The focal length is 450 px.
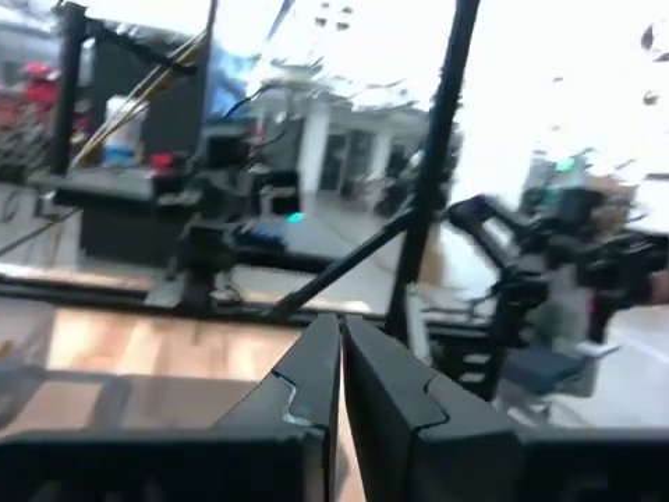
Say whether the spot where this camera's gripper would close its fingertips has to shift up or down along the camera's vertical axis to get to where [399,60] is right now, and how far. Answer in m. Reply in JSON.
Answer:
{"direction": "up", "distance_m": 1.428}

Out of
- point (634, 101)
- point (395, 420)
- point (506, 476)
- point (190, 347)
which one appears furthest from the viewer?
point (634, 101)

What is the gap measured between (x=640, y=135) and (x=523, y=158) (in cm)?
78.4

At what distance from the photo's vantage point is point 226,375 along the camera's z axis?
473 mm

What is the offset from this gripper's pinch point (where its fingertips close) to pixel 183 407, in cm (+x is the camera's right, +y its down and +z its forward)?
(-14.1, 12.5, 29.5)

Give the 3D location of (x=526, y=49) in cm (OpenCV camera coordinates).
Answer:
(139.1, -147.0, 340.5)

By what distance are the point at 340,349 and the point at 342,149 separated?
11.633 feet

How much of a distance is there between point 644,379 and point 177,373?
3257 millimetres

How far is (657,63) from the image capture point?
3304mm

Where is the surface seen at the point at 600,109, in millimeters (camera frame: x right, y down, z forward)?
(1940, -1038, 3457)

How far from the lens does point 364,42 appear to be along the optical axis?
3.339 metres

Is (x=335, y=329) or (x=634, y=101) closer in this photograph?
(x=335, y=329)

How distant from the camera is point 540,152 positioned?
3.585 m

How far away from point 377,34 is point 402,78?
0.366 meters

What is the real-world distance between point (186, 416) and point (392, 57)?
3.423m

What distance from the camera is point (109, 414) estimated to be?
37.8cm

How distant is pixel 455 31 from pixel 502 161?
315.5 cm

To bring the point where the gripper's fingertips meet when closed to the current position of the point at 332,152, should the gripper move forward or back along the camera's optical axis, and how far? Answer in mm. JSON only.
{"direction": "forward", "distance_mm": 3433}

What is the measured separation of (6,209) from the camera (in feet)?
9.678

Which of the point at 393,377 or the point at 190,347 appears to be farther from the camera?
the point at 190,347

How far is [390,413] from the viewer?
0.223ft

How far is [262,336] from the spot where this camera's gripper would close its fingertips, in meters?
0.474

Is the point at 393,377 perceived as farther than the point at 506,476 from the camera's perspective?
Yes

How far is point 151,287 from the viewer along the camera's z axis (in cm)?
62.4

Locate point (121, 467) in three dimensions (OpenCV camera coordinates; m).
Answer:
(-0.017, 0.017, 0.034)

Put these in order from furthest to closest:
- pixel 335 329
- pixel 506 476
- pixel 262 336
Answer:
1. pixel 262 336
2. pixel 335 329
3. pixel 506 476

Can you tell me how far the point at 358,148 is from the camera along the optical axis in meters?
3.551
